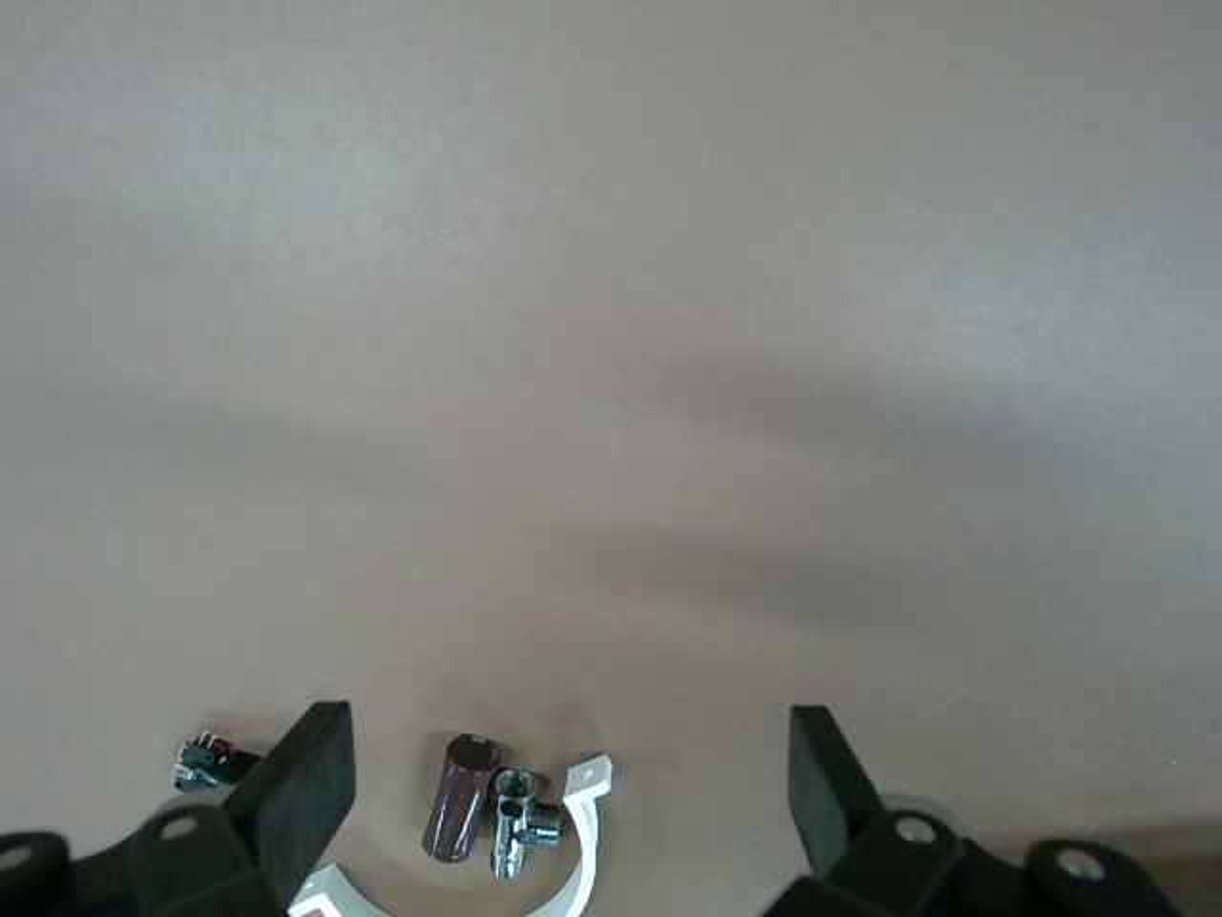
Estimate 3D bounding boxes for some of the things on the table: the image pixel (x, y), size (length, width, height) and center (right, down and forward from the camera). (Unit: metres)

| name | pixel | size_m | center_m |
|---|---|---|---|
| dark brown cylinder | [470, 763] | [0.061, 0.028, 0.027] | [-0.081, 0.184, 0.400] |
| silver metal connector | [522, 822] | [0.058, 0.035, 0.019] | [-0.047, 0.203, 0.408] |

